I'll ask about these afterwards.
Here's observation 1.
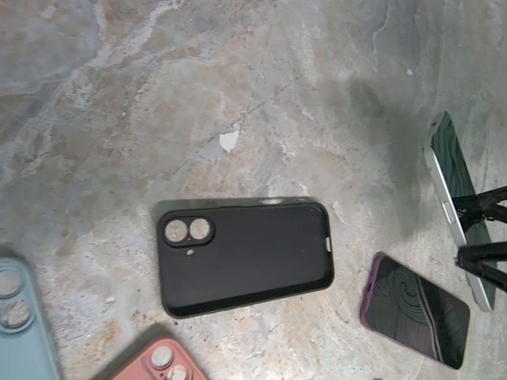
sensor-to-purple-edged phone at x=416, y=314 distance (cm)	31.4
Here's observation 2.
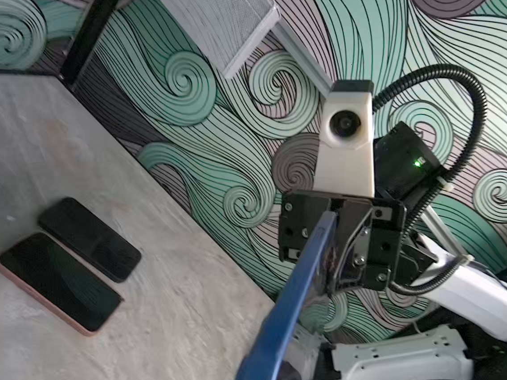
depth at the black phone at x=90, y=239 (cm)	46.8
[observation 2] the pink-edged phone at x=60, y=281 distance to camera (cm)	39.9
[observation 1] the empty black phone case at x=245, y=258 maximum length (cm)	15.2
